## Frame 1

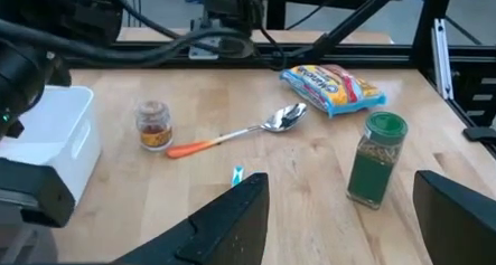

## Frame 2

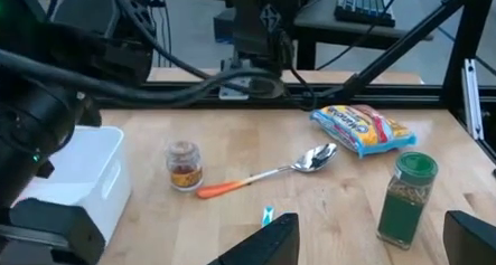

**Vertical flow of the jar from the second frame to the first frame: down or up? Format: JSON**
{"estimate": "up"}

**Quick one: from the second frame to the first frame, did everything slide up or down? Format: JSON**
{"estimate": "up"}

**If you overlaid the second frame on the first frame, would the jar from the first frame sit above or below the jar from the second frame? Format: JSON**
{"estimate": "above"}

